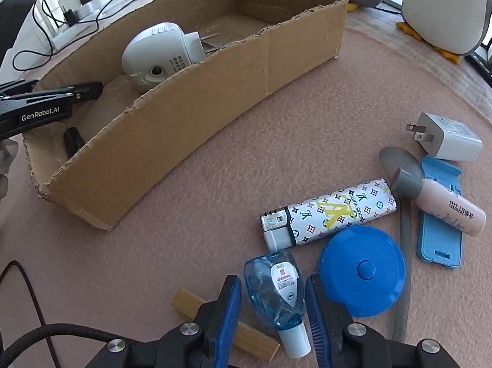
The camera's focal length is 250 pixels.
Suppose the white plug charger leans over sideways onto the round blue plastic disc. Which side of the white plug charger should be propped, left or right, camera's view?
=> left
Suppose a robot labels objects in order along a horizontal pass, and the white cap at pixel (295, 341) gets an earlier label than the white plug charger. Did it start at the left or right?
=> left
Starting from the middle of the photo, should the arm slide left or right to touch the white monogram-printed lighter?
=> right
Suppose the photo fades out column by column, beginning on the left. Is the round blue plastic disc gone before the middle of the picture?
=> no
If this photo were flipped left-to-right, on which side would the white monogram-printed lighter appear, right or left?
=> left
